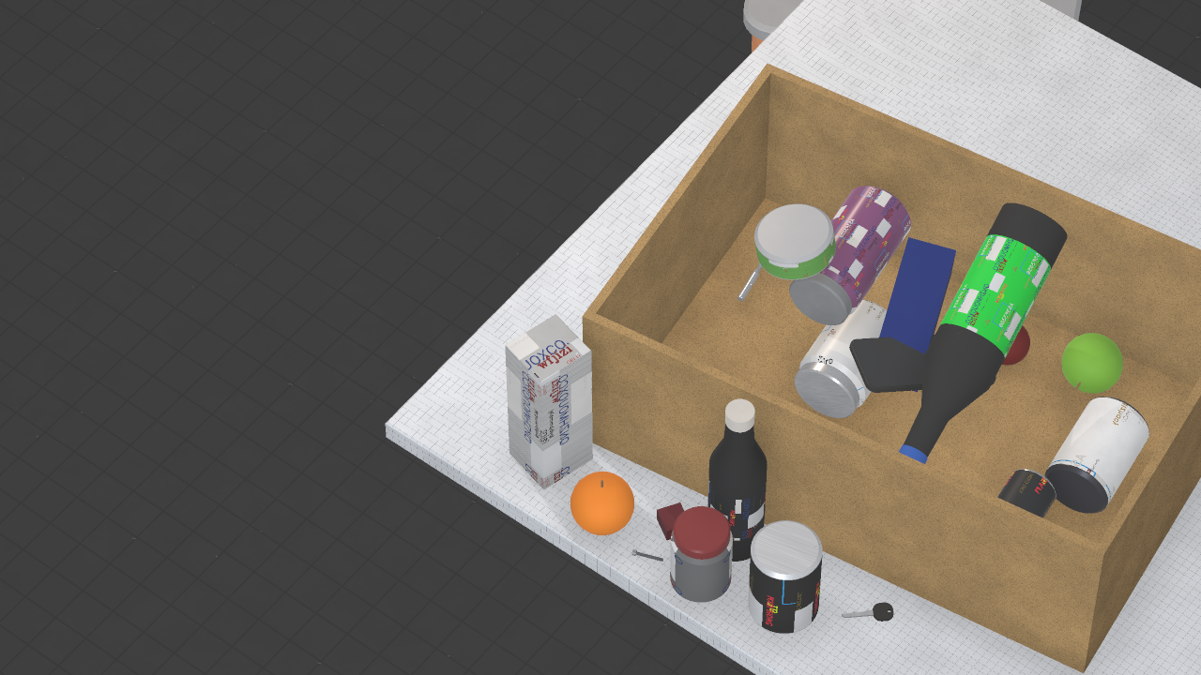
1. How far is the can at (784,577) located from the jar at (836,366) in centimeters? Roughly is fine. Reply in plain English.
It's about 30cm.
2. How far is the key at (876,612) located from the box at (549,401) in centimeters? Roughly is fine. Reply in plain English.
It's about 41cm.
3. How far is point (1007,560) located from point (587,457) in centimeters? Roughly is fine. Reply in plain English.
It's about 50cm.
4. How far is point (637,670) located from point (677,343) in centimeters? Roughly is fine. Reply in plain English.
It's about 96cm.
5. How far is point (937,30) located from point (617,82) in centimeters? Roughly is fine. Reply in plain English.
It's about 124cm.
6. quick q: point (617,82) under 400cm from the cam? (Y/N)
N
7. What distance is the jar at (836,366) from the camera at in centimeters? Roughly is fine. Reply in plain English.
About 435cm.
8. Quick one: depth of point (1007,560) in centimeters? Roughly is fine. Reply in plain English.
Depth: 413cm.
